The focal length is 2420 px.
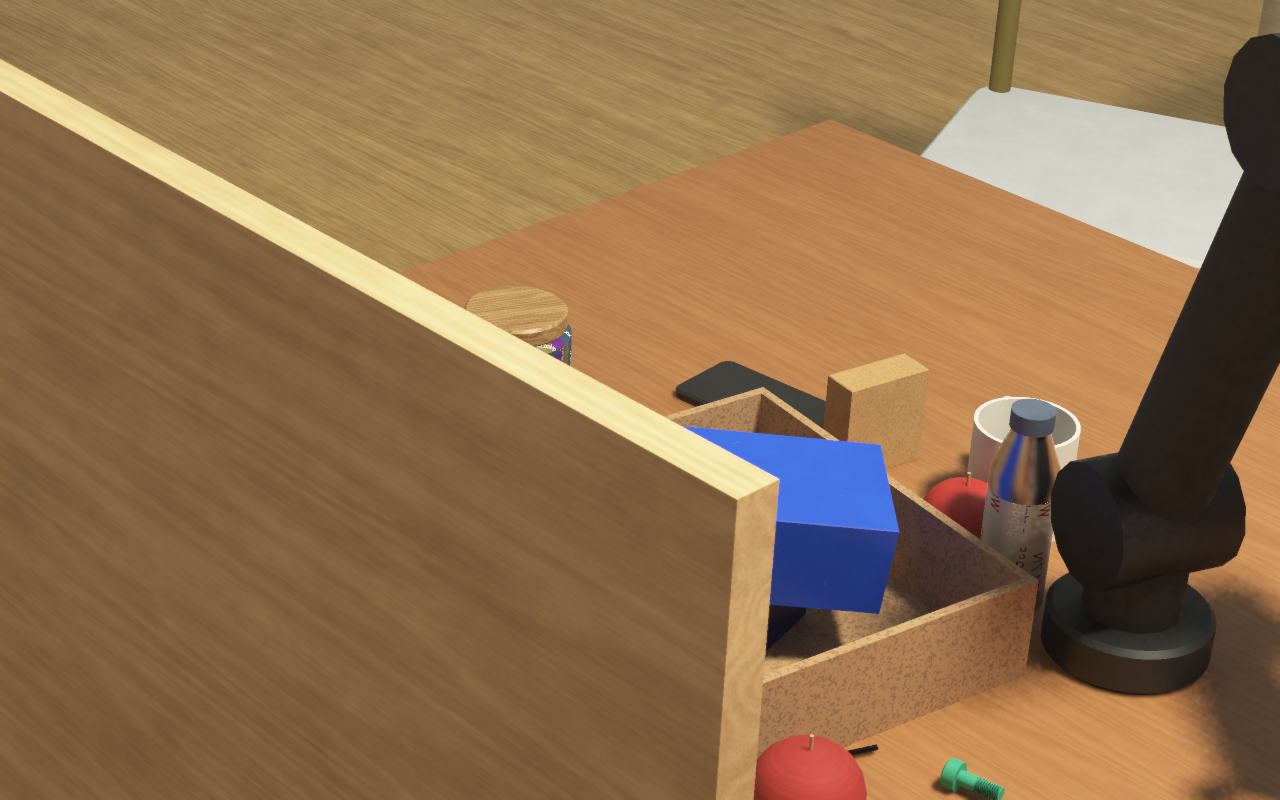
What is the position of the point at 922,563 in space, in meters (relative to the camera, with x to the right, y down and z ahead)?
(0.194, 0.112, 1.658)

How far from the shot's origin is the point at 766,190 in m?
2.279

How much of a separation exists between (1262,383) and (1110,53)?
3.197 meters

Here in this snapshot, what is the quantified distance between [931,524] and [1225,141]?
1499mm

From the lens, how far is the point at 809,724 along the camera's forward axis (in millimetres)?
1497

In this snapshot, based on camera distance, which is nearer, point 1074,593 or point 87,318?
point 87,318

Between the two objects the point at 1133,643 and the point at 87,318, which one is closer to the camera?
the point at 87,318

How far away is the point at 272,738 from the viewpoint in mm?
1064

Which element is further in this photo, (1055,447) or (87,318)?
(1055,447)

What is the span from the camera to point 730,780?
84.4 centimetres

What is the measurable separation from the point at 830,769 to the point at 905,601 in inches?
11.22

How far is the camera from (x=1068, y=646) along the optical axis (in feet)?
5.234

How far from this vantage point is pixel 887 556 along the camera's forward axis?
1.549 m

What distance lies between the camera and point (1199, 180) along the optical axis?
287.3 cm

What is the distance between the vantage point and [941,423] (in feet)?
6.231

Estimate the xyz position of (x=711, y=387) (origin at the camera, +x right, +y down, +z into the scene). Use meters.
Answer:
(0.057, -0.010, 1.918)

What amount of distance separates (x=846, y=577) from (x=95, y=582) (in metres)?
0.569
